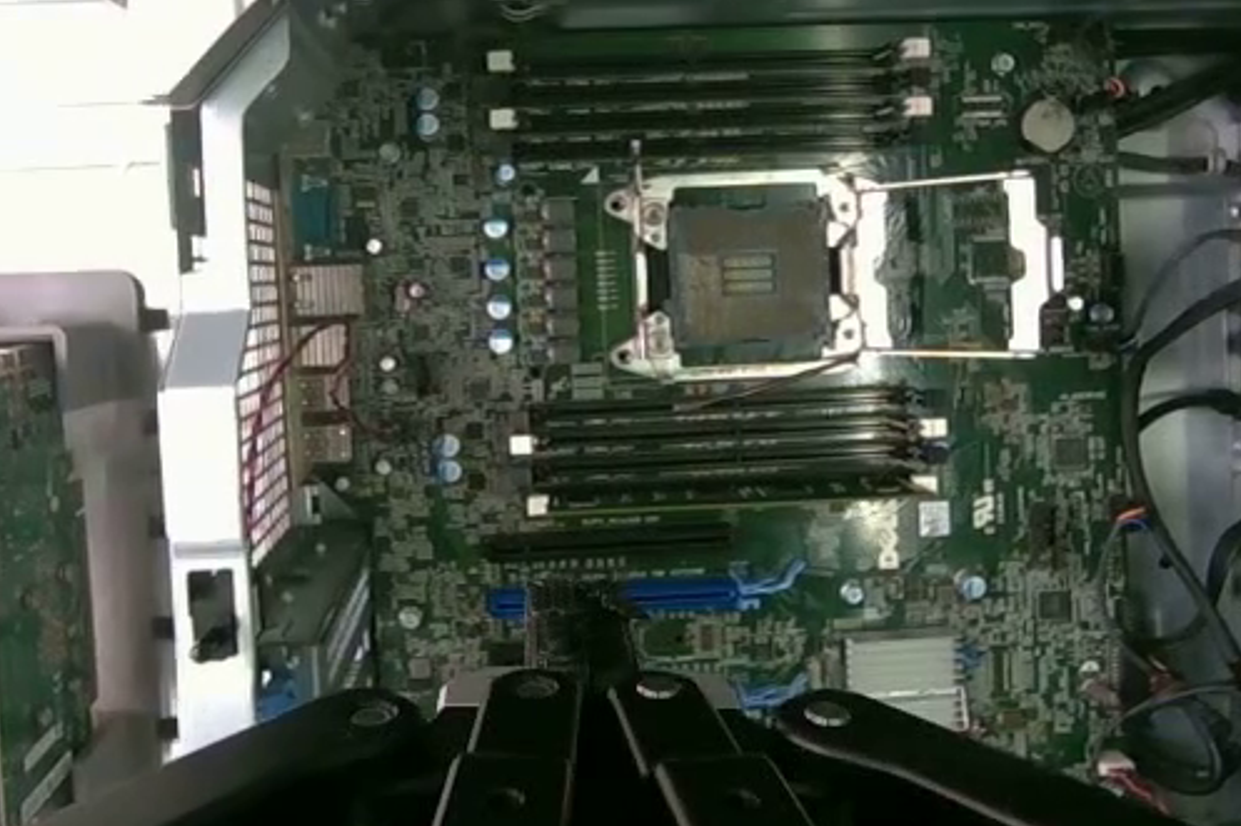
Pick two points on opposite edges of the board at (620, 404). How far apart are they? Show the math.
Physical size ~ 29.3 cm
Edges: (326, 411), (1115, 393)
Size in pixels = sqrt((1115 - 326)**2 + (411 - 393)**2) = 789 px
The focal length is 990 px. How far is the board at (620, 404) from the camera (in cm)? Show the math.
Depth = focal length * physical size / size in pixels = 990 * 29.3 / 789 = 36.8 cm
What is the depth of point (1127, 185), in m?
0.377
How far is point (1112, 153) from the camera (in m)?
0.366
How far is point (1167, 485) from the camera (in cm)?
38.3
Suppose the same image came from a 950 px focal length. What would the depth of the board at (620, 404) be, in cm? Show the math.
Depth = focal length * physical size / size in pixels = 950 * 29.3 / 789 = 35.3 cm
